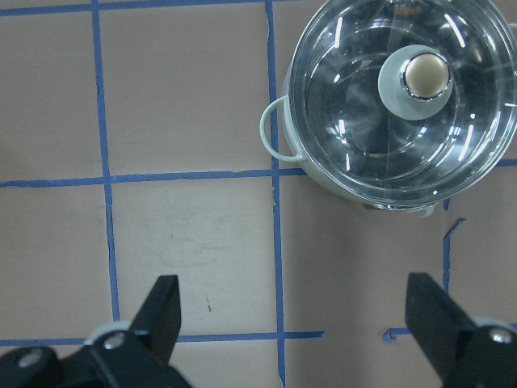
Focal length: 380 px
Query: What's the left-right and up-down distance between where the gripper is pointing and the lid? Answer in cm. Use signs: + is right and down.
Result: (10.6, -9.3)
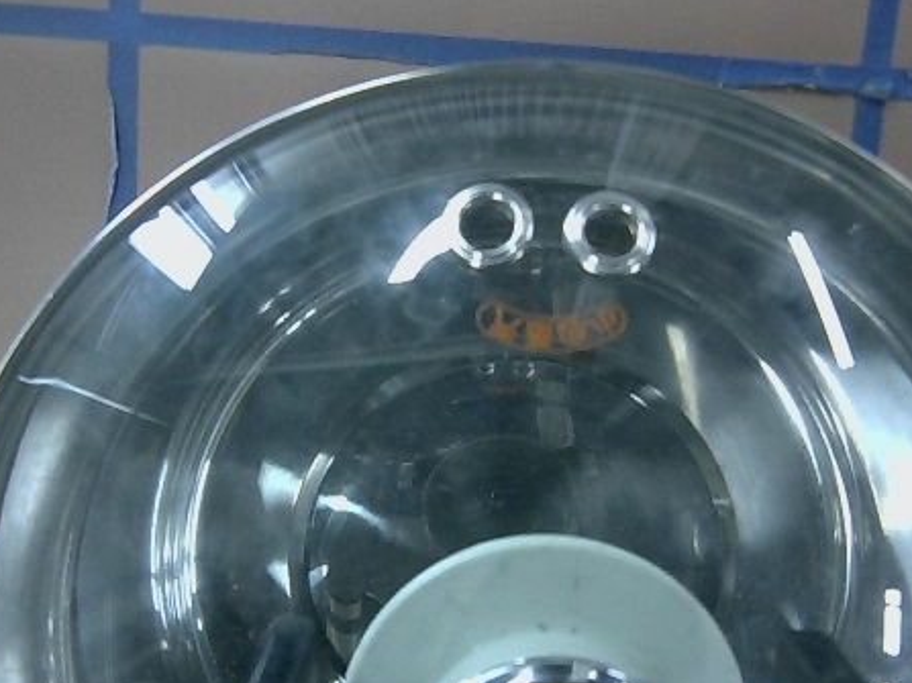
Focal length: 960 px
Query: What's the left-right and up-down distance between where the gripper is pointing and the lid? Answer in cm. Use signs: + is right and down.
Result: (-1.7, -6.0)
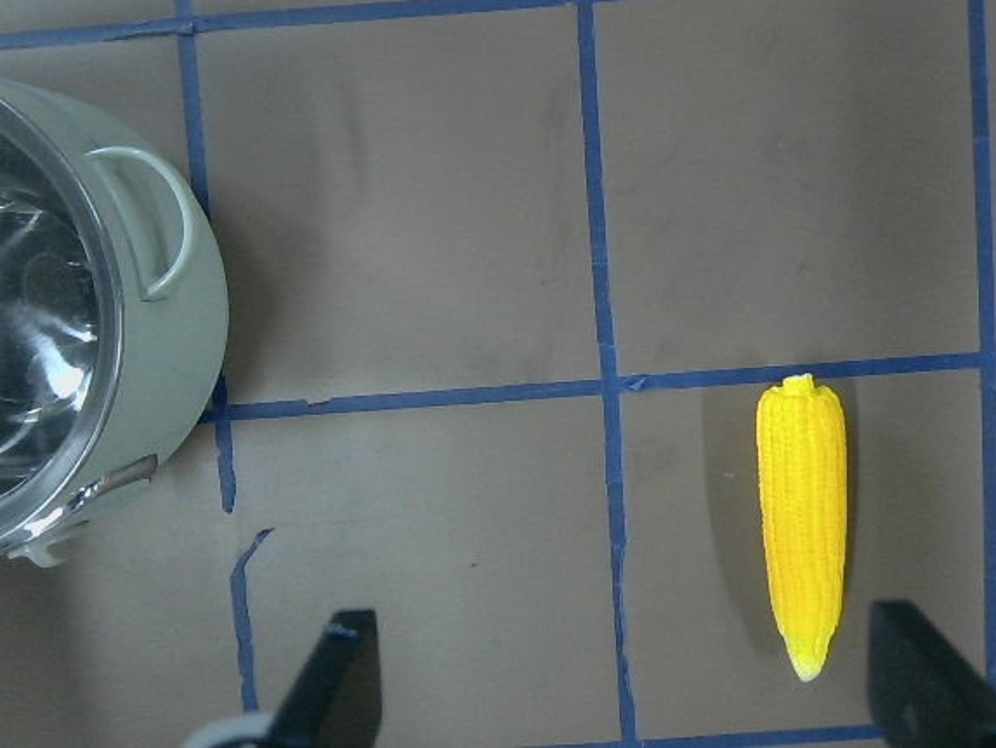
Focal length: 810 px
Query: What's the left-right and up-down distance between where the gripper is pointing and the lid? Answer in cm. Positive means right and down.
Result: (-30.2, -5.5)
